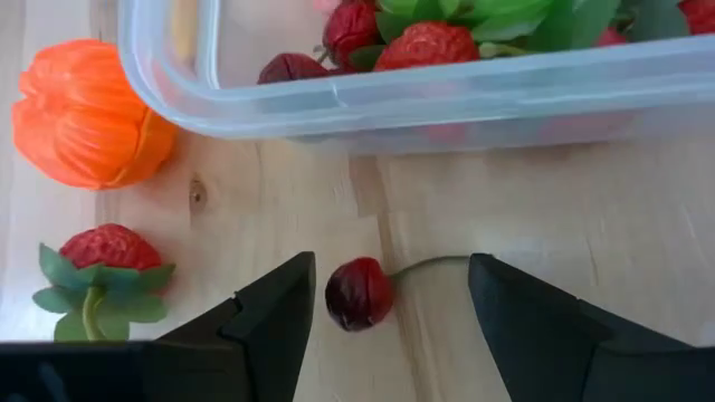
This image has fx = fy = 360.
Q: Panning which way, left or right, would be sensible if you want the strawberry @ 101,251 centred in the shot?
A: left
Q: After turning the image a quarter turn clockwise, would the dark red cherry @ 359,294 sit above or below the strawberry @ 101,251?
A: below
